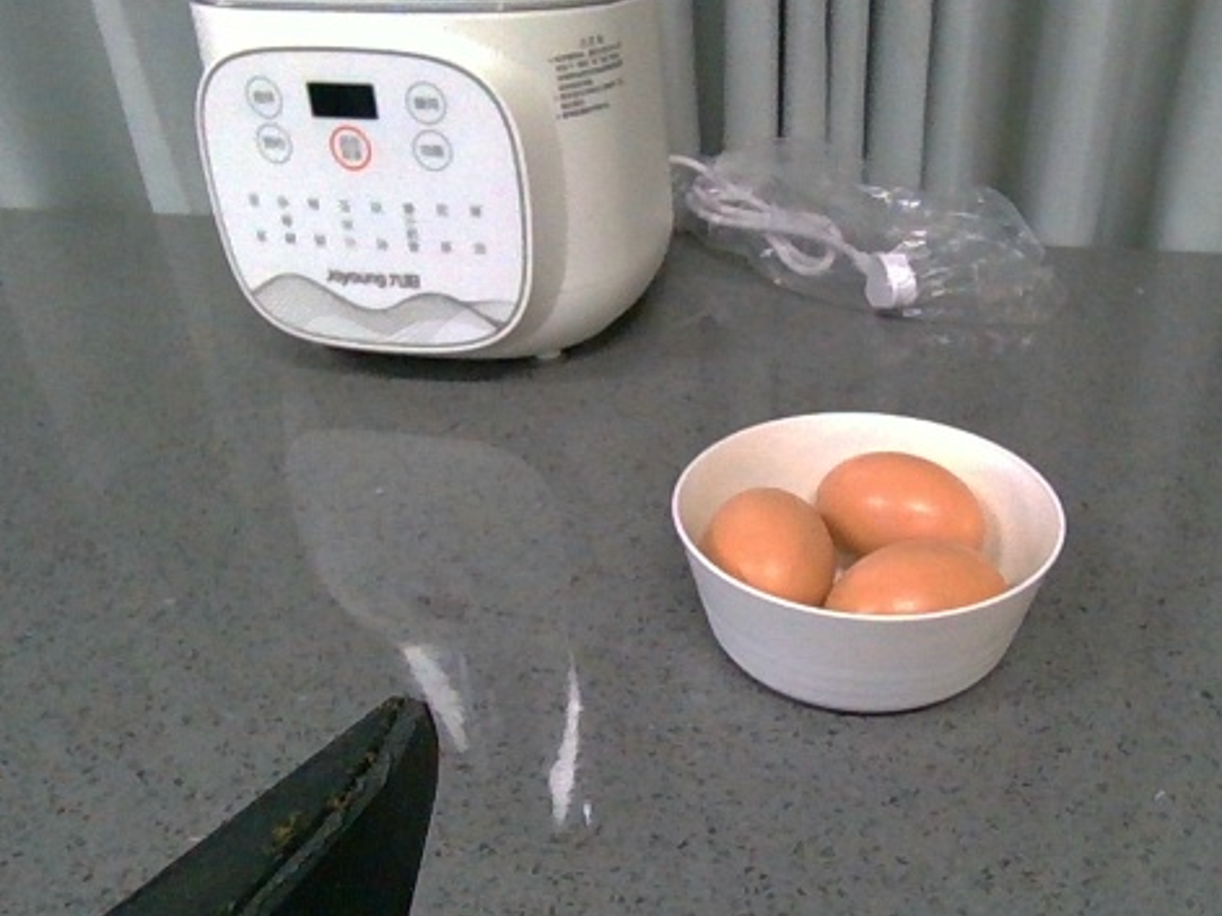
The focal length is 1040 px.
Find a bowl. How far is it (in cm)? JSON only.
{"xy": [844, 662], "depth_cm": 28.3}
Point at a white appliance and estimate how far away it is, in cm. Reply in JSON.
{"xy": [434, 146], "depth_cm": 43.2}
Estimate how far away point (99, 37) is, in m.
0.73
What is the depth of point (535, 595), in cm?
35.3
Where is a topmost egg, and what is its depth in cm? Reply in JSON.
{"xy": [880, 496], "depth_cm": 33.5}
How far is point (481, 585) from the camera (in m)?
0.36
